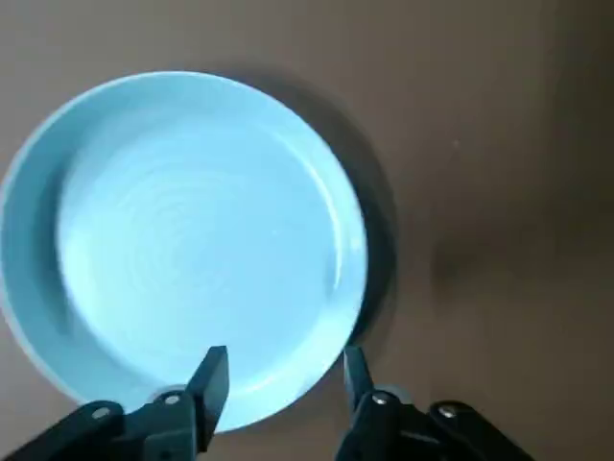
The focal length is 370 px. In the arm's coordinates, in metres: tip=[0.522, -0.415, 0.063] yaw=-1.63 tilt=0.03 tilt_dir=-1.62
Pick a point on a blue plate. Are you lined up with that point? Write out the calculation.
Blue plate: at (182, 220)
Going straight down, the gripper lands at: (290, 319)
Error right in the picture ≈ -0.057 m
Error up in the picture ≈ 0.056 m
Picture right, in the arm's axes = (cos(yaw), sin(yaw)) = (cos(-1.63), sin(-1.63)) = (-0.059, -0.998)
Picture up, in the arm's axes = (-sin(yaw), cos(yaw)) = (0.998, -0.059)
Move = error right × picture right + error up × picture up = -0.057 × (-0.059, -0.998) + 0.056 × (0.998, -0.059) = (0.059, 0.054) m
Goal = tip + move = (0.522, -0.415) + (0.059, 0.054) = (0.581, -0.361) m
Length of the move = √(0.059² + 0.054²) = 0.080 m
Lined up (within 0.02 m)? 0.080 ≥ 0.02, so no
